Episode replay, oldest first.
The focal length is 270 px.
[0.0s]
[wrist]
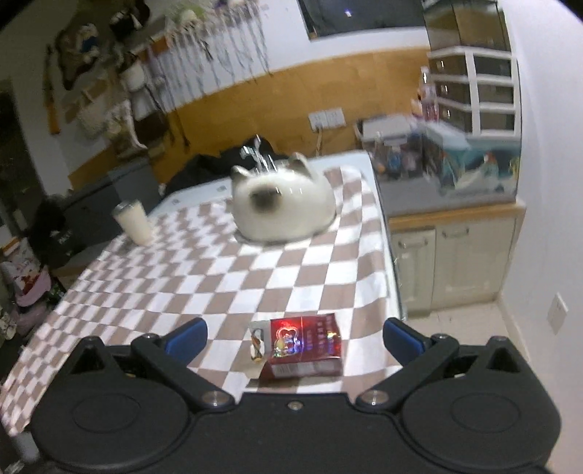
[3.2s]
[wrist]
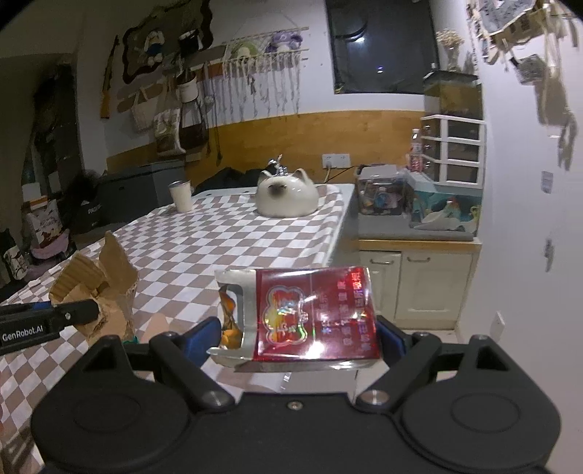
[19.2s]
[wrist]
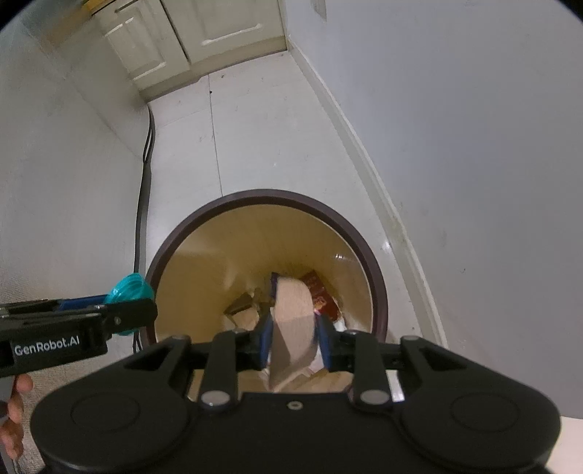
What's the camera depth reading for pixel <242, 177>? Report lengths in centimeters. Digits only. 61.6
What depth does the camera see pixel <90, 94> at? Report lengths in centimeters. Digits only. 41.3
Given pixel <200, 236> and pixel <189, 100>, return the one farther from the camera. pixel <189, 100>
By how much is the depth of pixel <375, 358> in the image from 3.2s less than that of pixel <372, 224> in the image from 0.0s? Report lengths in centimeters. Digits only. 27.2
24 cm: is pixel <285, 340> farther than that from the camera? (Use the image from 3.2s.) No.
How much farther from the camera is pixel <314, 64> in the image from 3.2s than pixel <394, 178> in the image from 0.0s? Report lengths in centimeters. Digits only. 37.8
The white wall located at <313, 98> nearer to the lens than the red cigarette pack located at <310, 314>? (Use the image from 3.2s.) No.
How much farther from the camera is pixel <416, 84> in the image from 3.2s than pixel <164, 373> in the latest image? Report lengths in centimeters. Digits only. 124.9
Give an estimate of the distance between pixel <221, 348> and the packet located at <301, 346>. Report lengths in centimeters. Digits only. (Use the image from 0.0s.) 10.8
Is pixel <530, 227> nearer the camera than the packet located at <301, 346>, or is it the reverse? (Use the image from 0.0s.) packet located at <301, 346>
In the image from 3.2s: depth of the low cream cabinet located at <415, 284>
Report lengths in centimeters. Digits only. 117.9
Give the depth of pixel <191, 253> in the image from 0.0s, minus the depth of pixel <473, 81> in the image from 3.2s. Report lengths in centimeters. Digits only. -30.1
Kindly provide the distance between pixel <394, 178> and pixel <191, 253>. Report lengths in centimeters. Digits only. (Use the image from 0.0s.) 83.5
